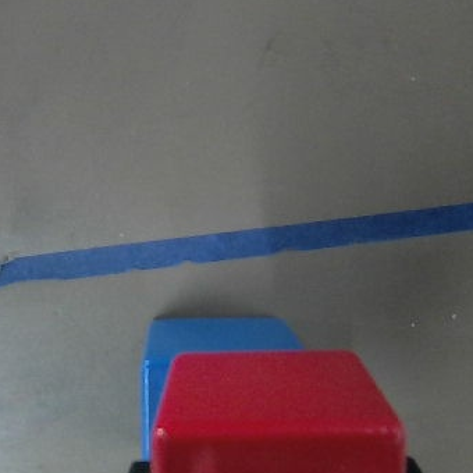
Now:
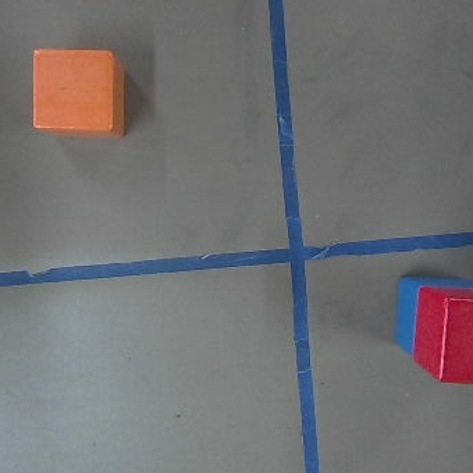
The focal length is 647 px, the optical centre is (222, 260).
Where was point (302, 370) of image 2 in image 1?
out of view
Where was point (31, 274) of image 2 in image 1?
out of view
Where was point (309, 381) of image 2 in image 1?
out of view
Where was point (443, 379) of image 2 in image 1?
out of view
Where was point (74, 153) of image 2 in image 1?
out of view
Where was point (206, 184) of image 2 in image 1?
out of view
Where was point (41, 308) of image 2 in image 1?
out of view
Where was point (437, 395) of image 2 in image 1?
out of view
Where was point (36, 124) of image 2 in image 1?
out of view
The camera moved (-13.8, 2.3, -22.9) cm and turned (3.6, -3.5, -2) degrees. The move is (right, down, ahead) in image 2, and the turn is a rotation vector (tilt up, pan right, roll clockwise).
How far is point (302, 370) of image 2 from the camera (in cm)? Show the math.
Match in image 1: out of view, so can't triangulate
Depth ≈ 46.4 cm
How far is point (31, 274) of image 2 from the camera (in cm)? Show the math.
Match in image 1: out of view, so can't triangulate
Depth ≈ 45.8 cm
